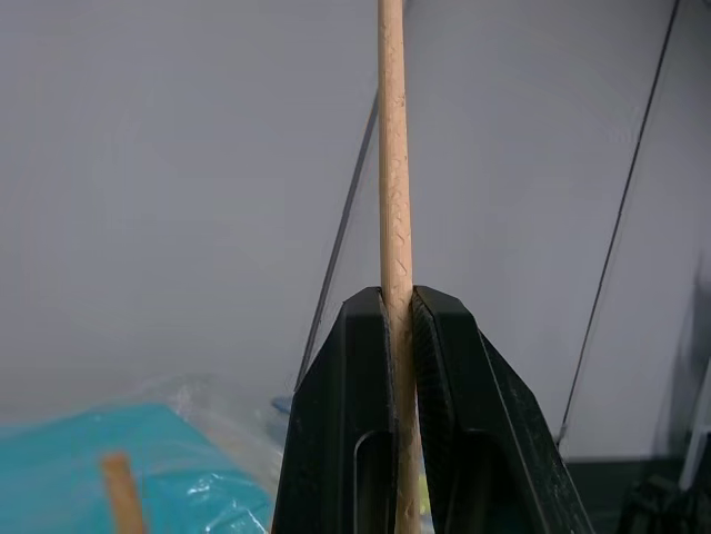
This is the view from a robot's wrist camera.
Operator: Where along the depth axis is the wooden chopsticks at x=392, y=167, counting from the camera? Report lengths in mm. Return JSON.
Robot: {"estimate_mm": 99}
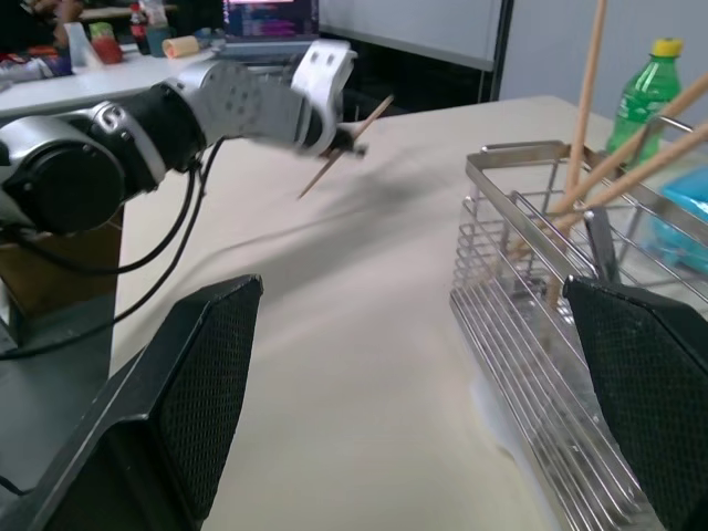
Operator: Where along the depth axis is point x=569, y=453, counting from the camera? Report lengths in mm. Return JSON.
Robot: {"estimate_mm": 238}
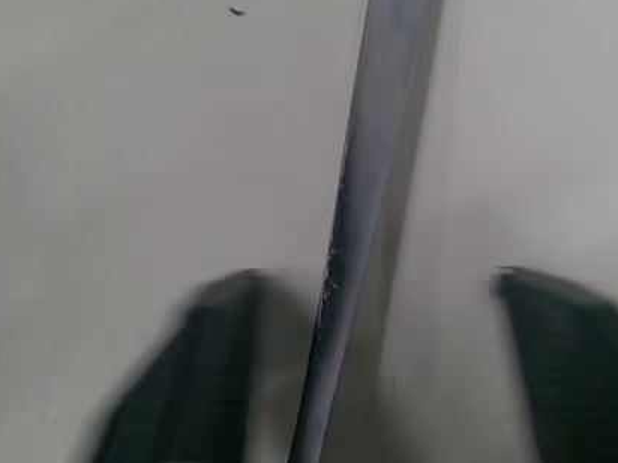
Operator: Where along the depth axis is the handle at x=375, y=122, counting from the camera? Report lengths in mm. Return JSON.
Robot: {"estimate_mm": 114}
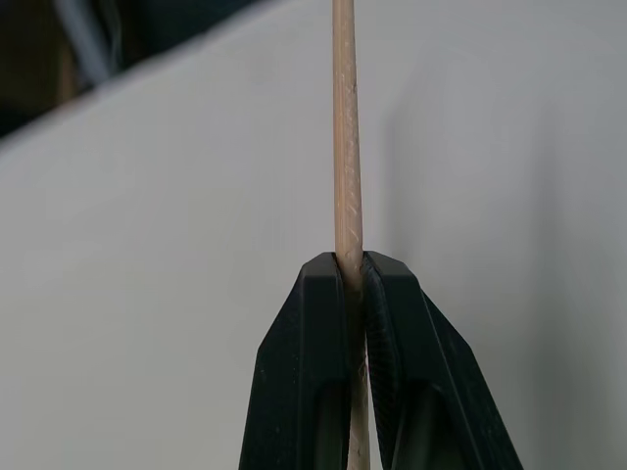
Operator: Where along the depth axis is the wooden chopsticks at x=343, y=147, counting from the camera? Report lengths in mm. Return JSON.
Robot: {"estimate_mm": 96}
